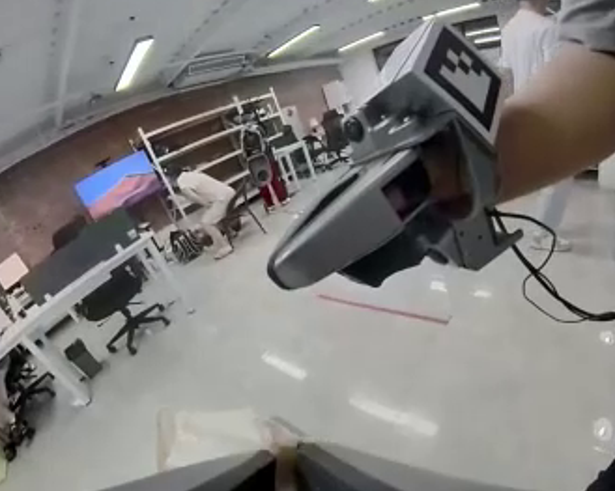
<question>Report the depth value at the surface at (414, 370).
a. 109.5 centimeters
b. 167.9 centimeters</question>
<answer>a</answer>
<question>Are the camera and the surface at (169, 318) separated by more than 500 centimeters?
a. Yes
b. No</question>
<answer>b</answer>
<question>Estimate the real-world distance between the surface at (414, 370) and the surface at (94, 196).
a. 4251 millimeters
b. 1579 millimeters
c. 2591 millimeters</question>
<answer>a</answer>
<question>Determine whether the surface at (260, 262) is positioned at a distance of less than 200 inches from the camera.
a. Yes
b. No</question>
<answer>a</answer>
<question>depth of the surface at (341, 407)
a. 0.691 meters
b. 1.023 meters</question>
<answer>b</answer>
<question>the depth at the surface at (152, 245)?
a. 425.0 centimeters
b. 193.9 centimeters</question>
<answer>b</answer>
